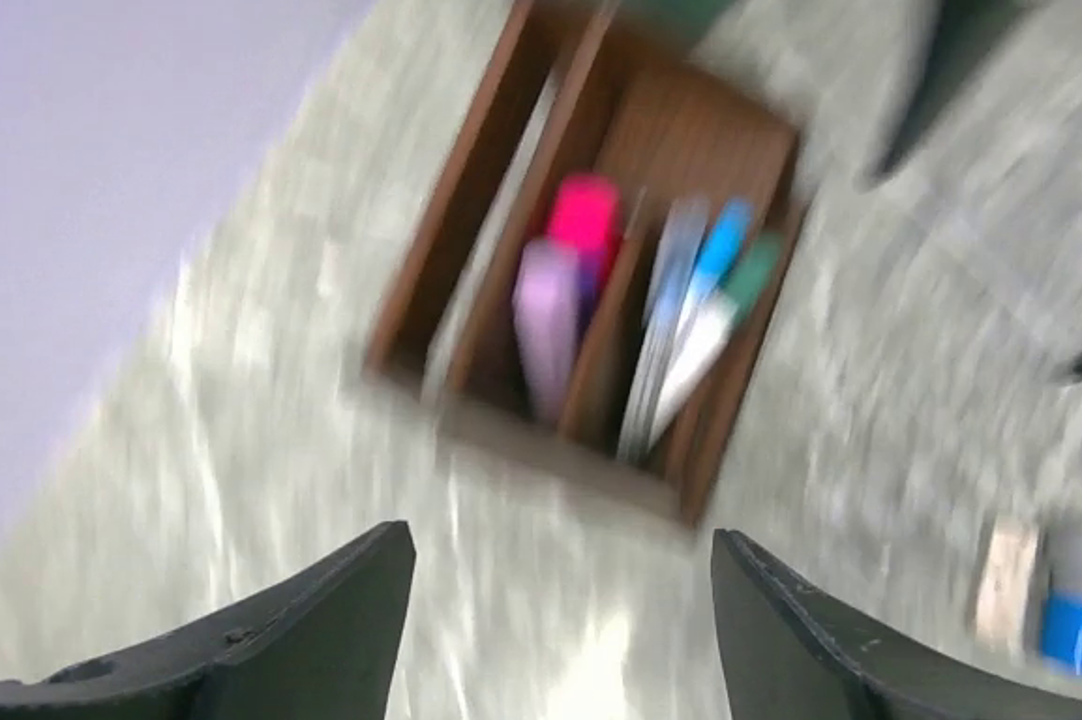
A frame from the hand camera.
### From the camera's view, compared with the tan eraser, is the organiser at [644, 120] right or left?
left

### Relative to the photo, should the tan eraser be pushed down or up so it arrives at the organiser at [644, 120]?
up

### Is the tan eraser too big across to fit between gripper fingers set to 1 cm?
Yes.

